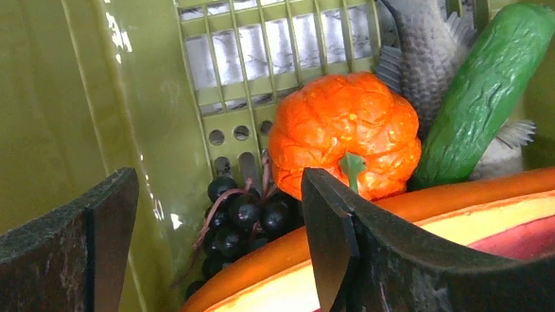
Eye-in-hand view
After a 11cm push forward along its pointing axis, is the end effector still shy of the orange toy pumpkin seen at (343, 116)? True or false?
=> false
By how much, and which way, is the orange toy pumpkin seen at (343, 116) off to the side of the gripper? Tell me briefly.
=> Looks like 5.7cm to the right.
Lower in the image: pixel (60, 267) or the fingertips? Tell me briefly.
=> Pixel (60, 267) is lower in the image.
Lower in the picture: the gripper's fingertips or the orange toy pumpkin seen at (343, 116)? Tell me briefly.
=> In the picture, the gripper's fingertips appear lower than the orange toy pumpkin seen at (343, 116).
